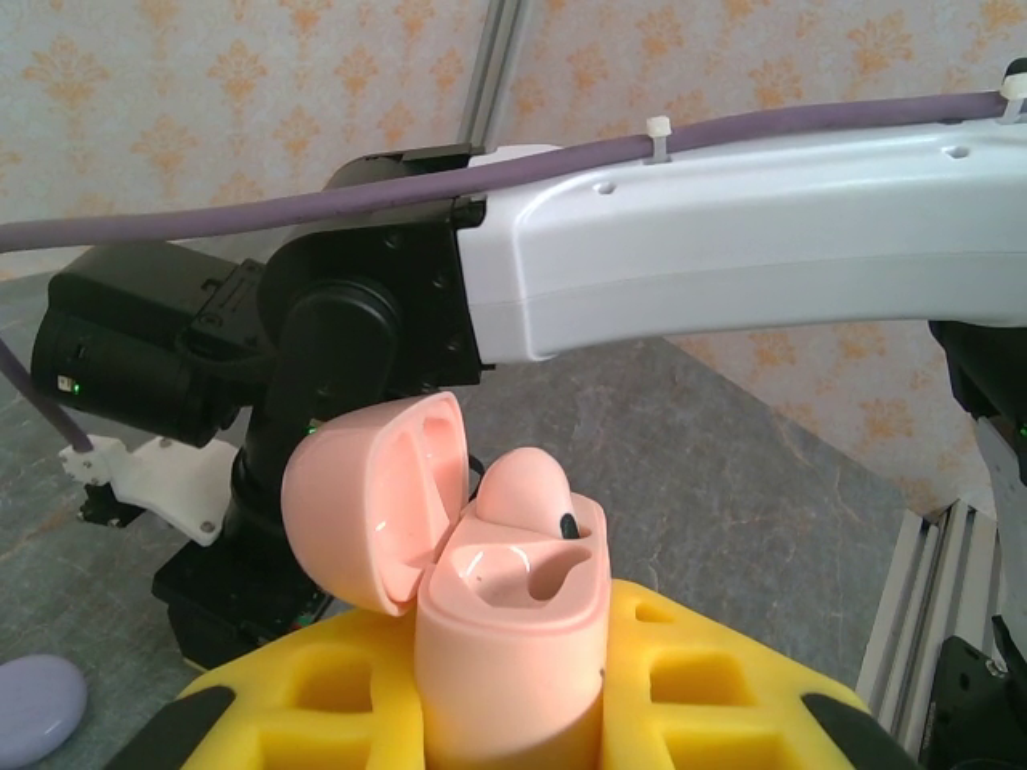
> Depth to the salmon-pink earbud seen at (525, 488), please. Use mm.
around 83 millimeters
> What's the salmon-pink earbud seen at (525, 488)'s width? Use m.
around 0.012 meters
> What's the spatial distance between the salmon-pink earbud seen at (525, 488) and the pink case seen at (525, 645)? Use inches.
around 1.1 inches
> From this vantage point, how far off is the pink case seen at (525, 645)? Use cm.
around 5.7 centimeters
